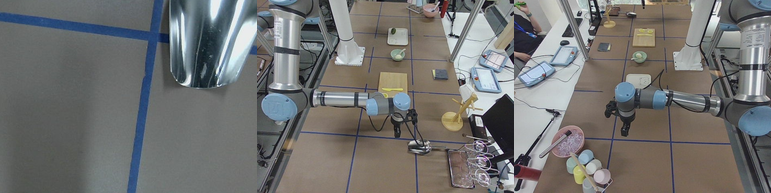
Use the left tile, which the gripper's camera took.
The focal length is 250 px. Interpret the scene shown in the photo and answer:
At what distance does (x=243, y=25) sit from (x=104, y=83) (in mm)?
152

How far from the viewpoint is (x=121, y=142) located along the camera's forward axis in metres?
0.287

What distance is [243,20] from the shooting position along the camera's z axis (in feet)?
0.832

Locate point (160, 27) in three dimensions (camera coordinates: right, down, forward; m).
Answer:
(0.035, -0.077, 0.283)

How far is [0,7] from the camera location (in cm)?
27.1

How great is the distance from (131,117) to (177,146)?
0.062 meters

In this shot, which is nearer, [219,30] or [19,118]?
[219,30]

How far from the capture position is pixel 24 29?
274 millimetres

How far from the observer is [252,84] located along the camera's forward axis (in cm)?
29.3

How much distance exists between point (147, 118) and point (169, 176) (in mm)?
72

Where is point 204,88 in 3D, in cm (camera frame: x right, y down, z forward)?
(8.5, -0.9, 28.9)

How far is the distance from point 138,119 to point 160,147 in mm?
41

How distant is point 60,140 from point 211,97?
0.581ft

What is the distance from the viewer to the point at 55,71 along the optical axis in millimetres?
278

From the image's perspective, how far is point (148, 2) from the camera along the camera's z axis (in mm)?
280

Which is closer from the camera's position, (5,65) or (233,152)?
(5,65)

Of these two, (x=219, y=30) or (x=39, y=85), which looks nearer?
(x=219, y=30)

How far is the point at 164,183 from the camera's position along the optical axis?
0.293m

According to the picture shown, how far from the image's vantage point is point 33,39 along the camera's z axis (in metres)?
0.275

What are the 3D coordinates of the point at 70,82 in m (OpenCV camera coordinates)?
(-0.066, -0.015, 0.280)

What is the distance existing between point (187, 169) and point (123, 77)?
0.423 ft
